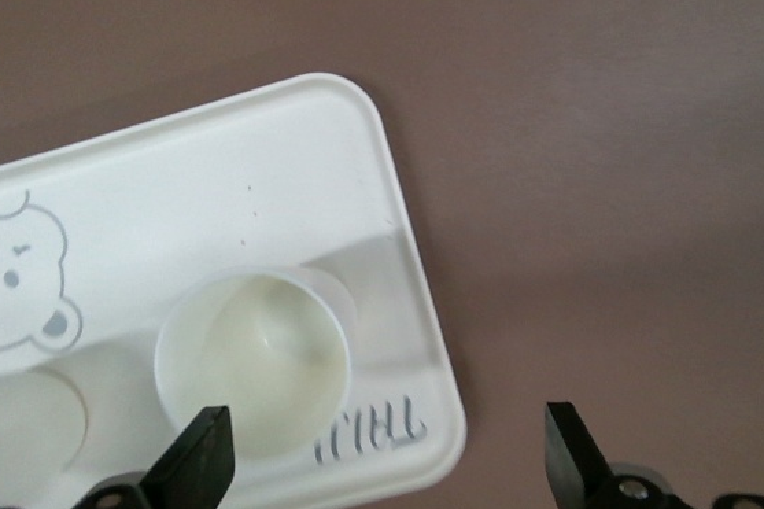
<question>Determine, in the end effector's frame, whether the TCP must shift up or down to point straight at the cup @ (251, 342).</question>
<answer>Down.</answer>
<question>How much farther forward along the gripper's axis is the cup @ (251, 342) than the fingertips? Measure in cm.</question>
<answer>Roughly 12.7 centimeters.</answer>
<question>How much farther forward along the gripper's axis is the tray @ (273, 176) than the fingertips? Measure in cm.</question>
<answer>Roughly 13.3 centimeters.</answer>
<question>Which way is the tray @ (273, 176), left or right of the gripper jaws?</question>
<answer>Left.</answer>
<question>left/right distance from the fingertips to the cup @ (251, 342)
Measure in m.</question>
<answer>0.083 meters left.</answer>
